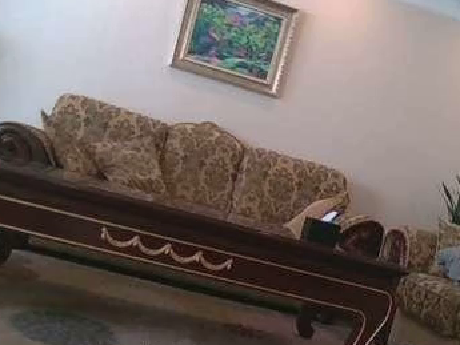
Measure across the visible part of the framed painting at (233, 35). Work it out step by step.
Actual size ≈ 77.4 cm
Edge pixels: (183, 21), (288, 52)
Apparent size = sqrt((288 - 183)^2 + (52 - 21)^2) = 109 px
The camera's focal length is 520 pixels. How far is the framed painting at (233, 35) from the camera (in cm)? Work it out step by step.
Depth = focal length * actual size / apparent size = 520 * 77.4 / 109 = 369.2 cm
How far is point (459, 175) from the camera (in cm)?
403.3
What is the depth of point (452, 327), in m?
2.144
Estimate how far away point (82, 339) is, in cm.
175.4
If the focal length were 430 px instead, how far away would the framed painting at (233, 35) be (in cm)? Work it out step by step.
Depth = focal length * actual size / apparent size = 430 * 77.4 / 109 = 305.3 cm
